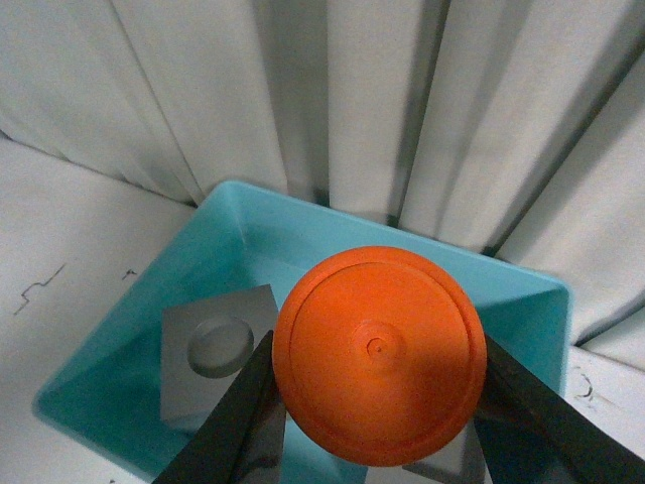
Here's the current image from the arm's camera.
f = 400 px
<question>Which has the lower depth value, pixel x=138, y=44 or the orange cylinder seen at x=378, y=382?
A) the orange cylinder seen at x=378, y=382
B) pixel x=138, y=44</question>
<answer>A</answer>
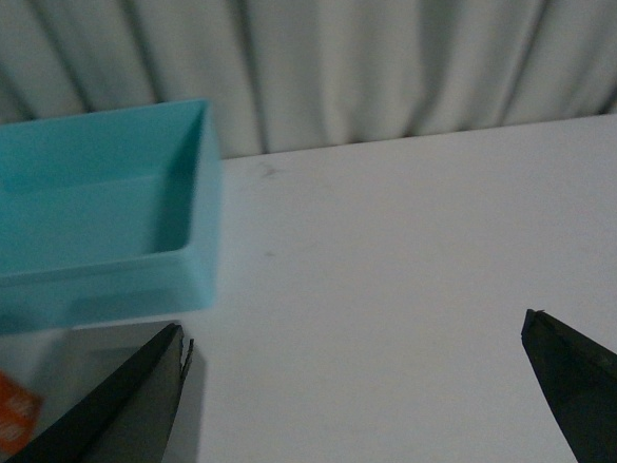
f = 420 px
<question>Which has the lower depth value, pixel x=508, y=37 or pixel x=56, y=8?
A) pixel x=56, y=8
B) pixel x=508, y=37</question>
<answer>A</answer>
